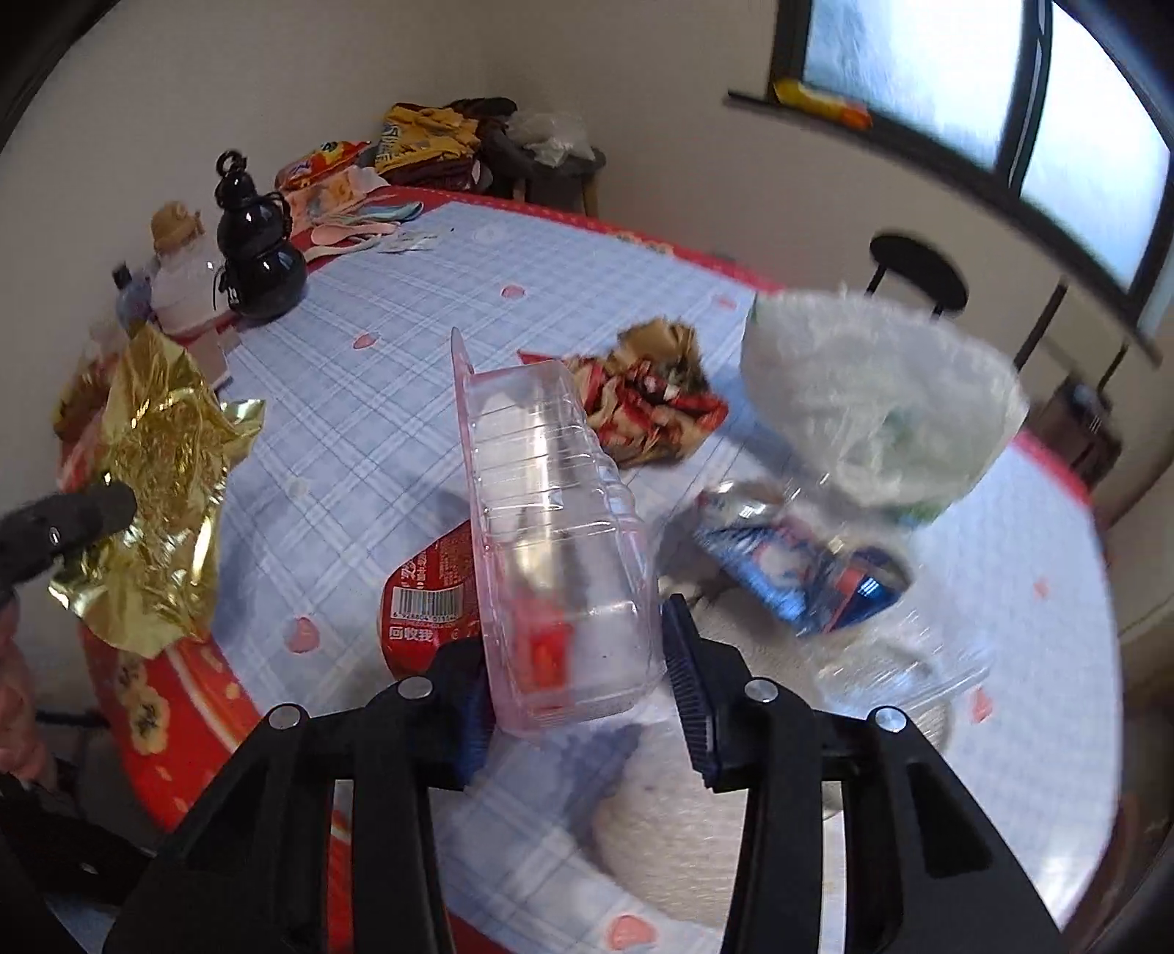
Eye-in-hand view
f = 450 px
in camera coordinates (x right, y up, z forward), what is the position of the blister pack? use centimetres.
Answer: -0.9, -0.3, 12.1
